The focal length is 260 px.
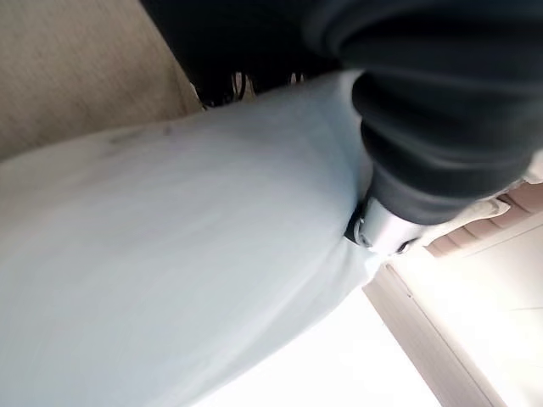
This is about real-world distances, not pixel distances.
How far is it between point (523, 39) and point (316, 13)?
87mm

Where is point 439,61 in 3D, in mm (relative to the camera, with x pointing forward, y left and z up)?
(115, -70, 68)

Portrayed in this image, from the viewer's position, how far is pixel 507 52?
4.08 inches

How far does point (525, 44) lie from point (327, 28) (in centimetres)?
8.2

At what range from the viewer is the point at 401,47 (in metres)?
0.121

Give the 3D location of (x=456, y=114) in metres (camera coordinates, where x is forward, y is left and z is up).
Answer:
(0.131, -0.088, 0.052)

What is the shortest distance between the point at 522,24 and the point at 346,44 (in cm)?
7.0

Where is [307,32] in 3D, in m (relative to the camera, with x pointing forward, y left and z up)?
(0.142, -0.016, 0.099)

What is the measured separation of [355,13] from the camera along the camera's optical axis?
0.400ft

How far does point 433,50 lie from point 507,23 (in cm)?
2.5

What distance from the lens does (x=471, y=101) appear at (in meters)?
0.124

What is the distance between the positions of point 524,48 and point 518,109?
0.031m

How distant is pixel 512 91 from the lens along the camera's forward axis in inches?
4.45

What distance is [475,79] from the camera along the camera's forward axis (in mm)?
113

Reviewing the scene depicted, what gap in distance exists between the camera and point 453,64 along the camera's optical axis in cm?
11.3

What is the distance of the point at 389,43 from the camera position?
0.123 meters

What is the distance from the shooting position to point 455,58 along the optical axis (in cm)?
11.2
